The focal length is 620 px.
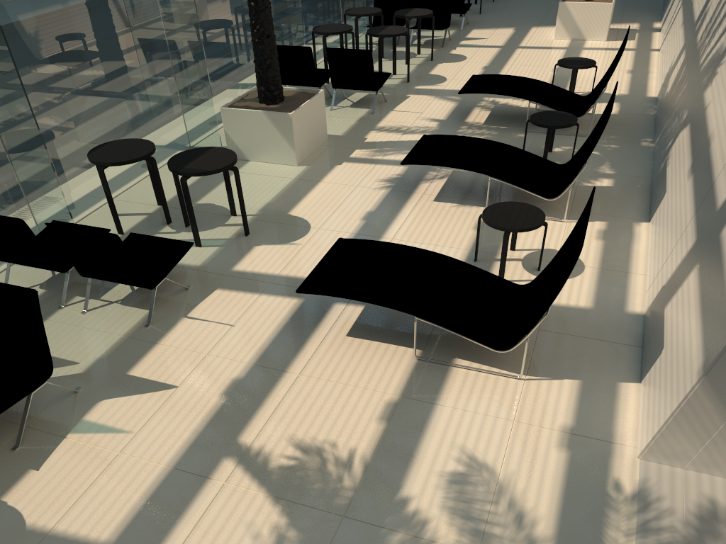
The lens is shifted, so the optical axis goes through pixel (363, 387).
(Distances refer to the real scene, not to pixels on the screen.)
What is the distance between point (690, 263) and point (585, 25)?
993 centimetres

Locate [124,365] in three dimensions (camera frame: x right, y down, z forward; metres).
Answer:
(-1.90, -0.17, 4.92)

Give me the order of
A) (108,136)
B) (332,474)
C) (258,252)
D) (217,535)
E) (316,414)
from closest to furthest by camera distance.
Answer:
1. (217,535)
2. (332,474)
3. (316,414)
4. (258,252)
5. (108,136)

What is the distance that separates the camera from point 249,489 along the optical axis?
3.91m

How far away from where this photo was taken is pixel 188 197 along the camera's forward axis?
600cm

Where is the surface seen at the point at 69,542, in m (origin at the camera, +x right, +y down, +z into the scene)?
(-1.74, 0.92, 3.66)

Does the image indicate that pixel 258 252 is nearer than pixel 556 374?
No

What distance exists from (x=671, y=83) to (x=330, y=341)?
6.88 meters

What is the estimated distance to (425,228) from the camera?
6.48 m

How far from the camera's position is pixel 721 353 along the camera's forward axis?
10.9 feet

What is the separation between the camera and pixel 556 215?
21.6 feet

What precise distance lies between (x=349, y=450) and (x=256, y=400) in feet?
2.85

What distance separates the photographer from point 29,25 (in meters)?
5.85

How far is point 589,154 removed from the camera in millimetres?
5957

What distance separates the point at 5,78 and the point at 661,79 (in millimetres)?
9160

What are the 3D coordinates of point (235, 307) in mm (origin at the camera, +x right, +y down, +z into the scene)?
(-1131, -710, 5492)

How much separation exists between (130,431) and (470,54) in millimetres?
10535

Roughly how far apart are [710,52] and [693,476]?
5342 millimetres

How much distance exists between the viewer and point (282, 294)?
5.62 metres

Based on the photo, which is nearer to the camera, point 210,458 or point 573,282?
point 210,458

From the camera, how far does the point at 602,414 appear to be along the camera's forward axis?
4300 millimetres

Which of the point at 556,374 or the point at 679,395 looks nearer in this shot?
the point at 679,395

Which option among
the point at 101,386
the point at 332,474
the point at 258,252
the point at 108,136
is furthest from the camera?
the point at 108,136
